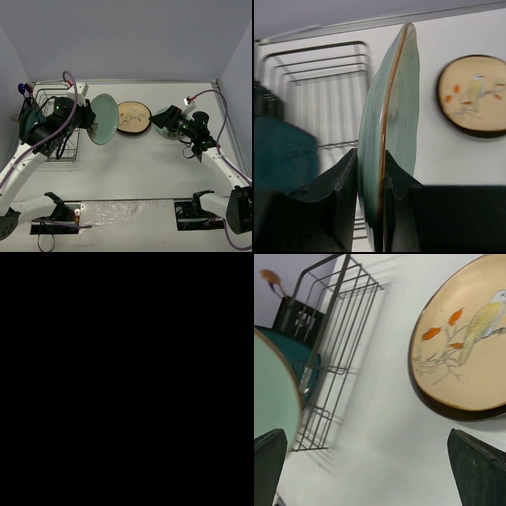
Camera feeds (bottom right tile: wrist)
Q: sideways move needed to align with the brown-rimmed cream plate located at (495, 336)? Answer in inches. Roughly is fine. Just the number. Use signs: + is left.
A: -6
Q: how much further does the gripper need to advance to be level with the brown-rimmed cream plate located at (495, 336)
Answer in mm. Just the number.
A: 182
